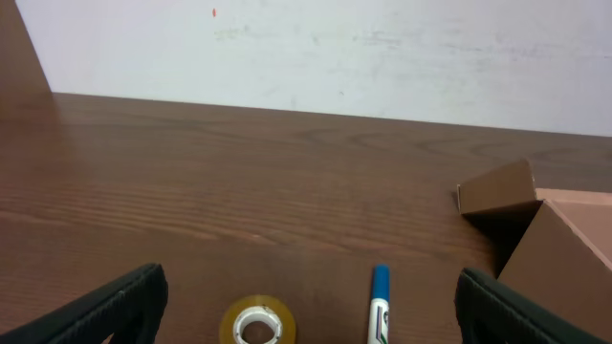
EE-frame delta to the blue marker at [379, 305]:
right: 5.7 cm, down: 13.4 cm and forward: 10.6 cm
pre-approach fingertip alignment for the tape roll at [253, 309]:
left: 4.2 cm and down: 12.7 cm
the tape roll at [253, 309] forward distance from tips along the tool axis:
9.7 cm
